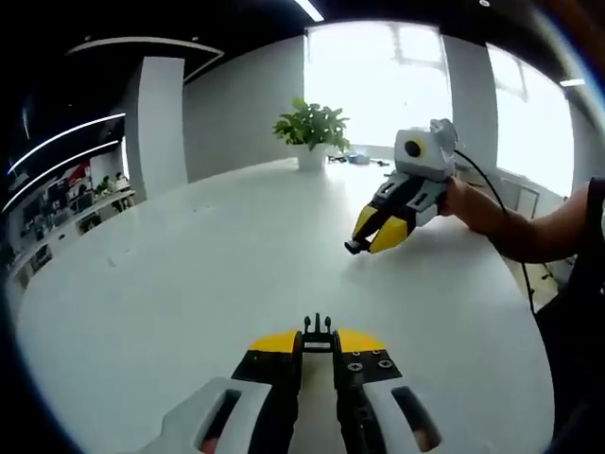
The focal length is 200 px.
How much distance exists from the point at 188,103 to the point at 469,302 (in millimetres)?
4038

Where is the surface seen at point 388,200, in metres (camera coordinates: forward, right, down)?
(0.242, 0.098, -0.048)

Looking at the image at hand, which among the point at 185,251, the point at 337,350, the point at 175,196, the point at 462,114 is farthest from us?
the point at 462,114

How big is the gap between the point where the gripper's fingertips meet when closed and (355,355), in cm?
5.5

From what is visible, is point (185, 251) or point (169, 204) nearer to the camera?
point (185, 251)

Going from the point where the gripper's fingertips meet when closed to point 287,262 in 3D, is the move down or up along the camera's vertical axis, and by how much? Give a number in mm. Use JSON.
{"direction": "up", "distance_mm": 23}

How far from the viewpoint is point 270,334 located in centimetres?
14.1

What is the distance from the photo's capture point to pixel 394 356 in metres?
0.116

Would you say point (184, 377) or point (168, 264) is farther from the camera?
point (168, 264)

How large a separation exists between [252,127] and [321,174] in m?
2.148

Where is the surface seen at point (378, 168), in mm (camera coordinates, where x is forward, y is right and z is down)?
(975, 350, -367)

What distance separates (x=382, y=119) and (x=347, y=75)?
0.706 metres

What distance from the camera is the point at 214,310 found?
0.161 metres

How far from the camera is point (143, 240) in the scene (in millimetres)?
300

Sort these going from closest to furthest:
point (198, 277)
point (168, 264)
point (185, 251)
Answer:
point (198, 277), point (168, 264), point (185, 251)

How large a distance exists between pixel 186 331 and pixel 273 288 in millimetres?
95

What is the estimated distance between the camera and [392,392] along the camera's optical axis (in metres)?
0.047

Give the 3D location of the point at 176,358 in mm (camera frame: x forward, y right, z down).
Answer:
(109, -106, 94)

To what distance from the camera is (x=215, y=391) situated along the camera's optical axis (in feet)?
0.152

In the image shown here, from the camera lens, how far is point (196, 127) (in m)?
2.574

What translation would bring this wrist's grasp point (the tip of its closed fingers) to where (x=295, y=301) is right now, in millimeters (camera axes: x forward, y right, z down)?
(50, -13, 6)

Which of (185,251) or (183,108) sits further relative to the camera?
(183,108)

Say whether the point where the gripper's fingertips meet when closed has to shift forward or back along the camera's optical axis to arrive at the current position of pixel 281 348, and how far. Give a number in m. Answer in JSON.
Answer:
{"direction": "back", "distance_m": 0.038}

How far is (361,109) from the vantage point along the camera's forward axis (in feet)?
6.329

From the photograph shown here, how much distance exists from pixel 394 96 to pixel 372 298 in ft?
7.951

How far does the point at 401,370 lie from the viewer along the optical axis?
0.343 ft

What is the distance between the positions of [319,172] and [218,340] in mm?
794
